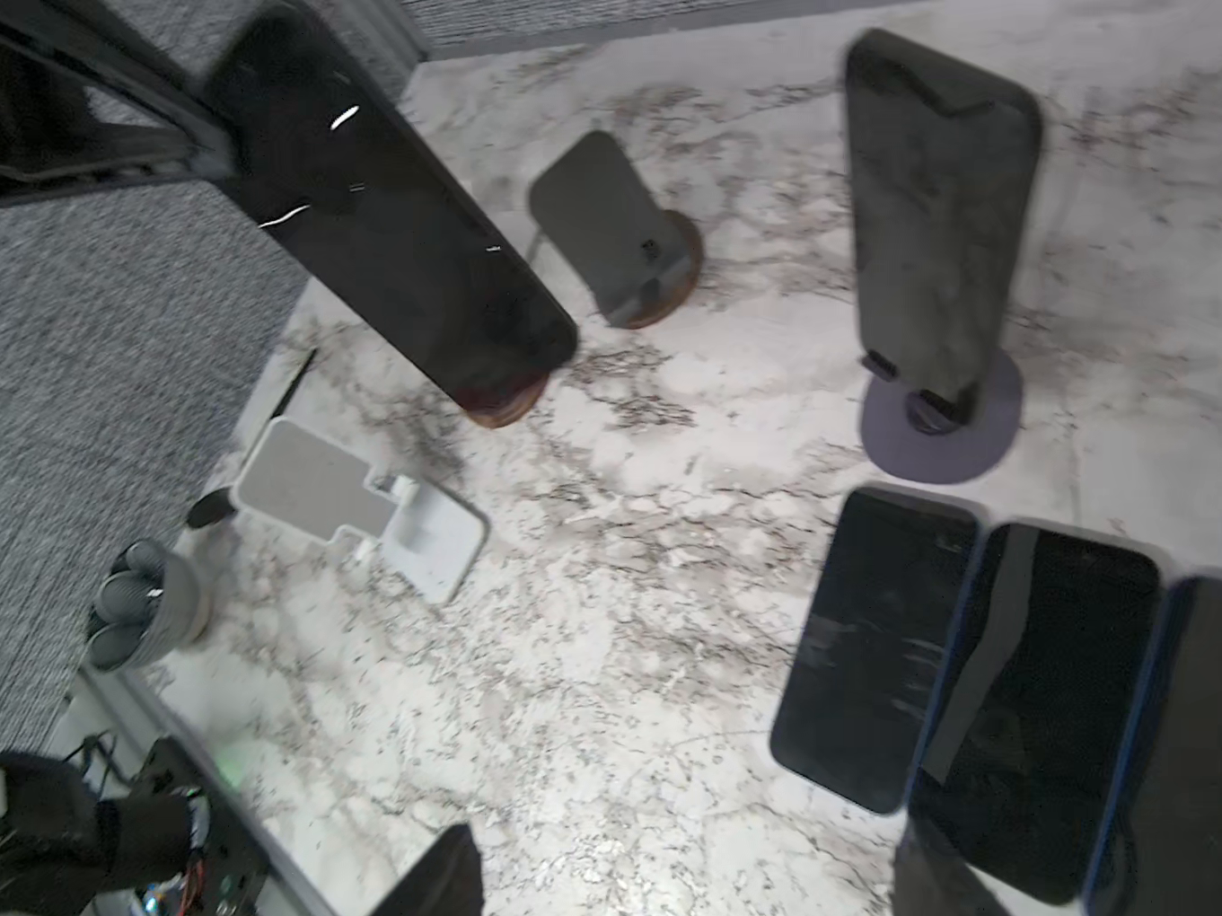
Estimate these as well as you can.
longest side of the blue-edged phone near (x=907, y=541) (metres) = 0.145
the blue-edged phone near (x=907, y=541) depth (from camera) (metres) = 0.311
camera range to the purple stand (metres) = 0.329
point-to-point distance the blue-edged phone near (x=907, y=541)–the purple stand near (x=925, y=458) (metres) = 0.048
